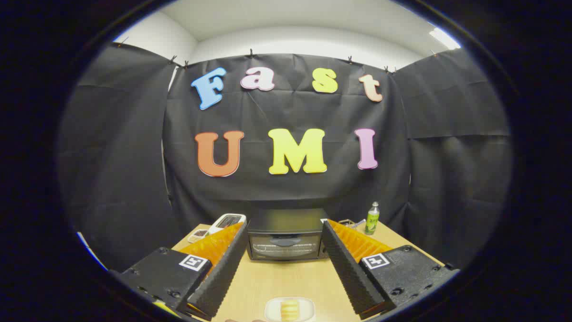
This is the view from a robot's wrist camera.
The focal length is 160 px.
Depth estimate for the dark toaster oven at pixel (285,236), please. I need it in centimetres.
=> about 46.4 centimetres
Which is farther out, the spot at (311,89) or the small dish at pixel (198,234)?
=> the spot at (311,89)
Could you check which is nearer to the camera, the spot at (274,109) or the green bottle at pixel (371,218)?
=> the green bottle at pixel (371,218)
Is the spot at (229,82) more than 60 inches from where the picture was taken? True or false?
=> false
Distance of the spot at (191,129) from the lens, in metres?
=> about 0.878 metres
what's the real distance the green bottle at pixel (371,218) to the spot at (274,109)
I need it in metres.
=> about 0.917 metres
